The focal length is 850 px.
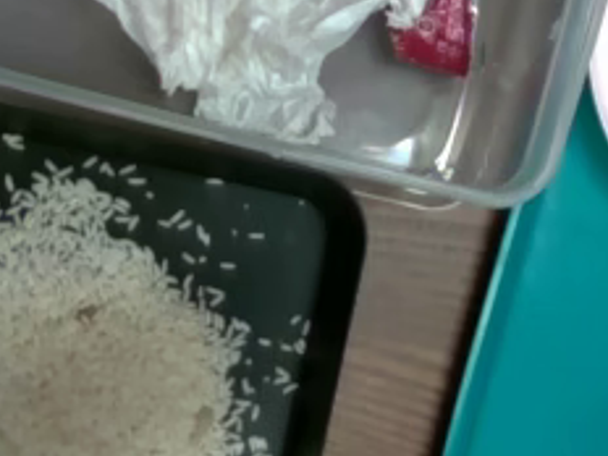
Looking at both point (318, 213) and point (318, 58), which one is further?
point (318, 213)

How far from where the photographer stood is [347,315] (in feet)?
1.173

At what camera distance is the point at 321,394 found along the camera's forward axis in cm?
36.0

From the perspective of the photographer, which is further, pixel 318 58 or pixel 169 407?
pixel 169 407

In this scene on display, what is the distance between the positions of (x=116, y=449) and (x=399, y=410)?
0.120 metres

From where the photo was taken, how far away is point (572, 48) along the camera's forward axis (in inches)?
10.50

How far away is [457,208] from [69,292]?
167 mm

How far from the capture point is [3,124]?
0.348 meters

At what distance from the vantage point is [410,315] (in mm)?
370

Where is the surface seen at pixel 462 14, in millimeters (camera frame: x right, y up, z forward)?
(62, 82, 324)

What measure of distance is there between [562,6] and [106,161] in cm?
18.8

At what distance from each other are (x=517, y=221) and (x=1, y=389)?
0.225 meters

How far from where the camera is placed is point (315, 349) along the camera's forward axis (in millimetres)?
363

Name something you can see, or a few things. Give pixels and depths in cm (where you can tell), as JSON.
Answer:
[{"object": "clear tub", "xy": [520, 38]}, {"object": "rice", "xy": [53, 378], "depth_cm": 35.3}]

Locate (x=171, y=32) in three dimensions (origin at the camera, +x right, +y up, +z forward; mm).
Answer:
(-49, 74, 327)

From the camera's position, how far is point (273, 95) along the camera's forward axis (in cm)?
33.5

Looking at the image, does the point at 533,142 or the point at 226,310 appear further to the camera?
the point at 226,310

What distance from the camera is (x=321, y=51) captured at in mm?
333
